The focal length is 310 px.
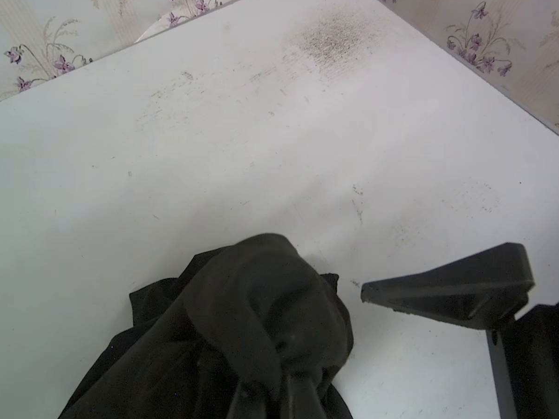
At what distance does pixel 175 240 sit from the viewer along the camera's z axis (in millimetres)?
332

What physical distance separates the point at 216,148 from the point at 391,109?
9.53 inches

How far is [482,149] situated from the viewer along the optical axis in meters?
0.405

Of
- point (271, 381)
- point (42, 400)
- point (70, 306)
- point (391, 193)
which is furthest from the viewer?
point (391, 193)

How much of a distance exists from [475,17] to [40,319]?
69.6cm

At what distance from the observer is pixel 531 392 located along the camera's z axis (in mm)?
159

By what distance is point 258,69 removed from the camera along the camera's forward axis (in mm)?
437

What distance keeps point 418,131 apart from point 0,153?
51.3 cm

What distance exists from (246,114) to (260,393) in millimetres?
364

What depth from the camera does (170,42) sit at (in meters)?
0.448

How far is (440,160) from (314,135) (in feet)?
0.529

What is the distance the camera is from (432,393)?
29.4 cm

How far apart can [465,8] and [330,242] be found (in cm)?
45.7

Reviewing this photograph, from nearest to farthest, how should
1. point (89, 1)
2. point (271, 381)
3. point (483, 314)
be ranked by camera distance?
point (271, 381)
point (483, 314)
point (89, 1)

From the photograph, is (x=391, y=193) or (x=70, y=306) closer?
(x=70, y=306)

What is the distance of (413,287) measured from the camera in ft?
0.548

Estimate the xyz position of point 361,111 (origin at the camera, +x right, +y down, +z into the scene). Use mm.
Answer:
(111, -125, 417)

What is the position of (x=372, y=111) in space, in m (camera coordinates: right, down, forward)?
(0.127, -0.125, 0.418)

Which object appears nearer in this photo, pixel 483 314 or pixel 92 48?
pixel 483 314

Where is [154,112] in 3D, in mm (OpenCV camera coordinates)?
(-161, -117, 394)

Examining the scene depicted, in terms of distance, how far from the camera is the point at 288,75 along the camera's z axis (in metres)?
0.436

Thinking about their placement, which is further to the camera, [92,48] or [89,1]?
[92,48]

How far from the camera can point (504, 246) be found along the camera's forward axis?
0.505ft
